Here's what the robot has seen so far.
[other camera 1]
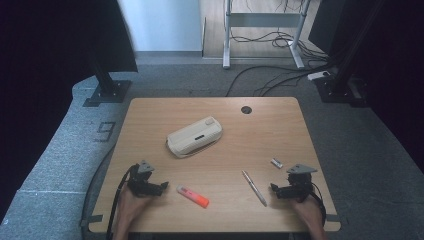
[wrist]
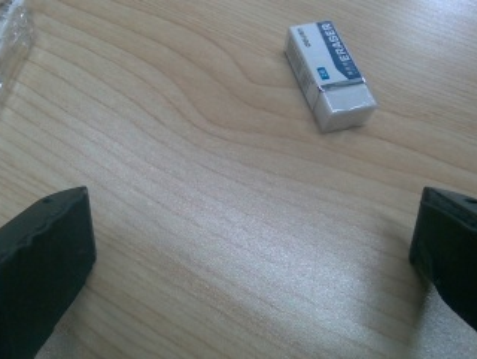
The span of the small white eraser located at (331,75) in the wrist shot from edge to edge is 2.0 cm.
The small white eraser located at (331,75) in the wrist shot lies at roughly 11.3 cm from the camera.
